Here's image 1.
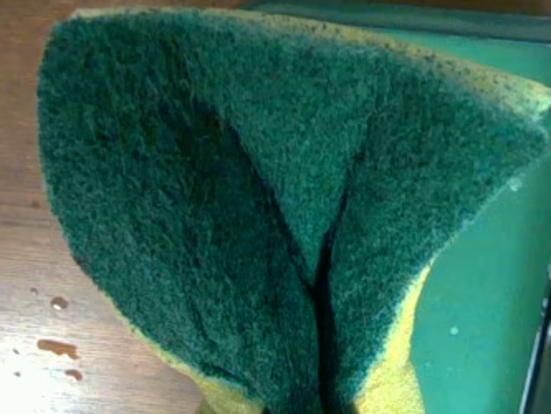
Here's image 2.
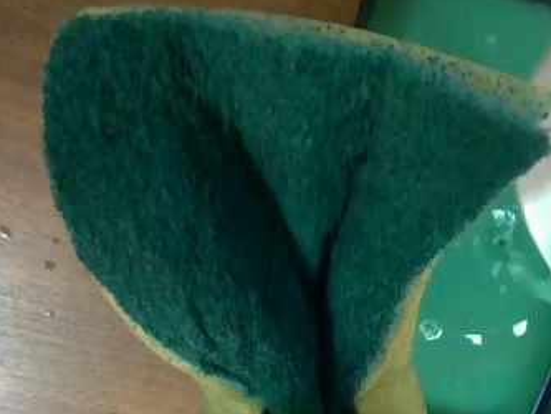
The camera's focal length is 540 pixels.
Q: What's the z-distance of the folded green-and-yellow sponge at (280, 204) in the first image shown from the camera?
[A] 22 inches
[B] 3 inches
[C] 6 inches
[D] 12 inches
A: B
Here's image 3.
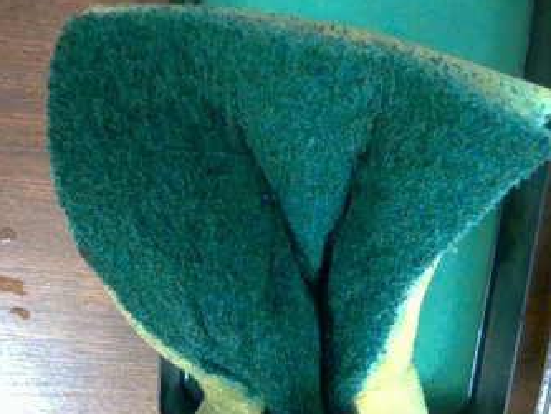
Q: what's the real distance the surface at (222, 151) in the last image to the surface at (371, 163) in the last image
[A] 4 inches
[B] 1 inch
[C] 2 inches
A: B
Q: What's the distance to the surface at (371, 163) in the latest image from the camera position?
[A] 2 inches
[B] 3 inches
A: B
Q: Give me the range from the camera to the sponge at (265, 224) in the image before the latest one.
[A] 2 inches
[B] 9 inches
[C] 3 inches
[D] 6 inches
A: C
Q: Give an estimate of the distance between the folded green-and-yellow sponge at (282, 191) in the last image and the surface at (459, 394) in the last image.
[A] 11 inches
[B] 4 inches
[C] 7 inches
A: A
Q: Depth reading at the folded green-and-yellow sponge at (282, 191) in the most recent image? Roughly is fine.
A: 3 inches.
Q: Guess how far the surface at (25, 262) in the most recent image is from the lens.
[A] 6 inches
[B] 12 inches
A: B
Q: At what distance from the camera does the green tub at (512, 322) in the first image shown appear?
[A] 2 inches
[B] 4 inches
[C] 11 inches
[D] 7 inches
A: C
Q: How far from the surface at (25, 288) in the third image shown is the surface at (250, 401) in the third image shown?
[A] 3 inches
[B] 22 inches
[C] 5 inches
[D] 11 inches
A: D
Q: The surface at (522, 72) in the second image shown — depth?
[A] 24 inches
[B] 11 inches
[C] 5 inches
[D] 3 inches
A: B
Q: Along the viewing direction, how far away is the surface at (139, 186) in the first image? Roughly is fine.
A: 3 inches.
